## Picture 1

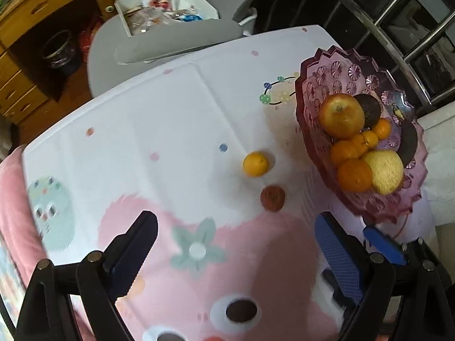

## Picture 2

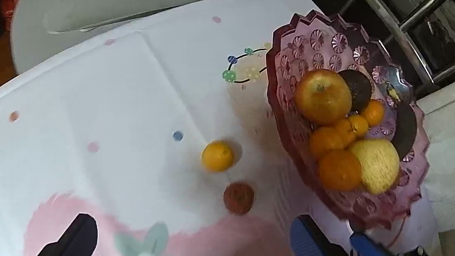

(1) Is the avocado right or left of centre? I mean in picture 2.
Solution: right
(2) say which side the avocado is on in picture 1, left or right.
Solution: right
